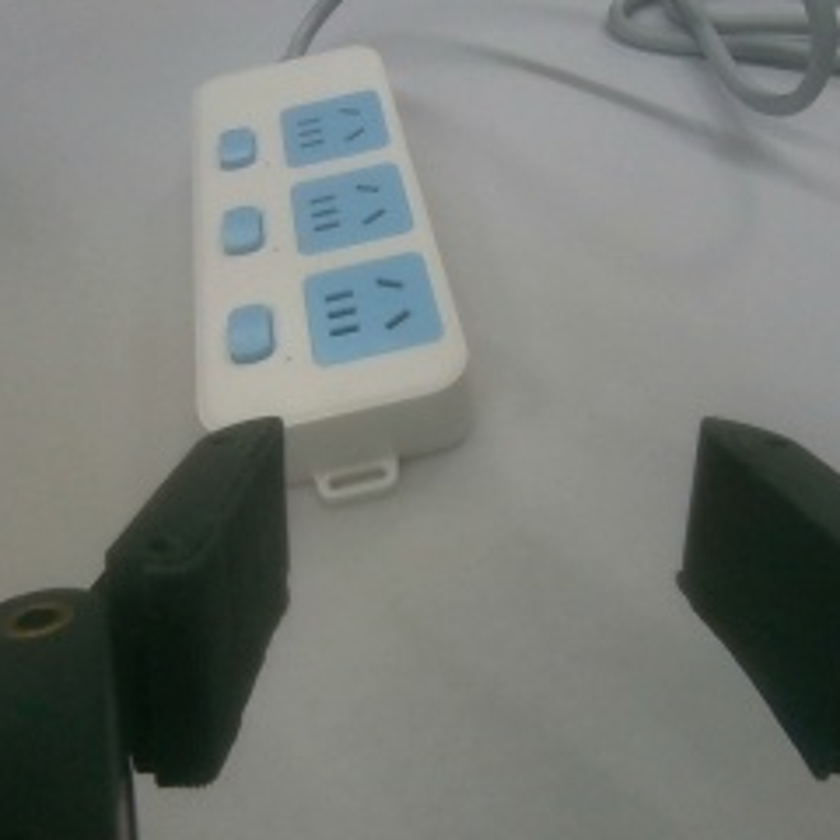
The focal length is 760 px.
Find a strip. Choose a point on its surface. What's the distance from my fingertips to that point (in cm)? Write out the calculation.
Where the fingertips would meet: pixel (482, 464), depth ≈ 11.2 cm
Strip: pixel (323, 253), depth ≈ 21.9 cm
Ahead = object depth - fingertip depth = 21.9 - 11.2 = 10.7 cm
Right of the fingertips ≈ -3.7 cm
Down from the fingertips ≈ -5.4 cm
Total distance = √(ahead² + right² + down²) = √(10.7² + (-3.7)² + (-5.4)²) = 12.5 cm
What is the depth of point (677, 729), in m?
0.166
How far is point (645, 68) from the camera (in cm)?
30.2
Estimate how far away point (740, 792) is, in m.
0.158
